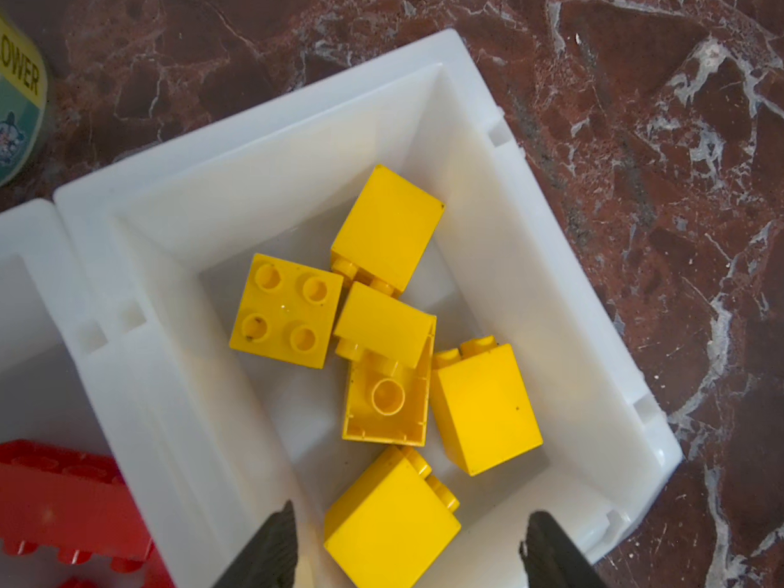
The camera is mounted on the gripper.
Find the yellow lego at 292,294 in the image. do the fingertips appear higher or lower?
lower
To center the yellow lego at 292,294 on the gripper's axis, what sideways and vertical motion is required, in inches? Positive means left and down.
(1.6, -0.8)
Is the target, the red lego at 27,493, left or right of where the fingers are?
left
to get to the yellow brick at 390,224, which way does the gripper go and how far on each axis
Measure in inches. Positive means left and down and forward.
(0.2, -1.3, 3.9)
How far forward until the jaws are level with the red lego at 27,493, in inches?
1.3
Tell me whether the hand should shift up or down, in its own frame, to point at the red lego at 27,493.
down
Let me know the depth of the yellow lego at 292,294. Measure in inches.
5.9
